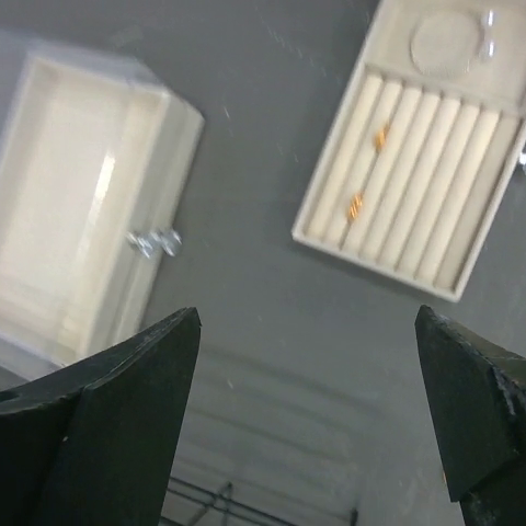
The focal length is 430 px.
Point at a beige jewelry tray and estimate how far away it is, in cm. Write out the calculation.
Position in the image: (452, 77)
Edges: (348, 86), (520, 153)
Size in the image = sqrt((520 - 348)^2 + (153 - 86)^2) = 185 px
Real size ≈ 13.5 cm
Depth = focal length * real size / size in the image = 430 * 13.5 / 185 = 31.4 cm
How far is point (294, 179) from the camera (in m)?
0.363
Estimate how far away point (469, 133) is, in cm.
31.9
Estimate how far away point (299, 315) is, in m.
0.359
